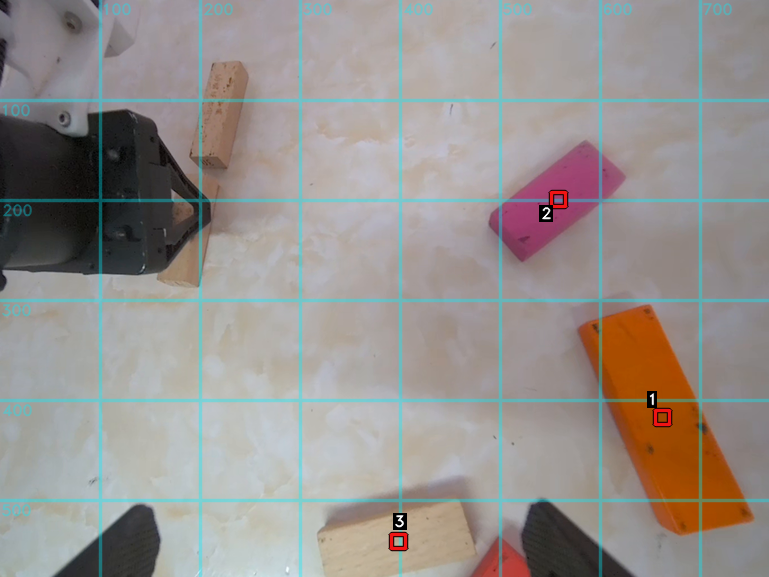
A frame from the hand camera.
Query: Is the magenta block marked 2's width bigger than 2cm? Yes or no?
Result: Yes.
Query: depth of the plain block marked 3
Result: The z-distance from the camera to the plain block marked 3 is 18.7cm.
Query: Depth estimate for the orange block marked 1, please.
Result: The depth of the orange block marked 1 is 16.7cm.
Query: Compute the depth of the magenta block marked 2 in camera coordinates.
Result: The magenta block marked 2 is at a depth of 19.9cm.
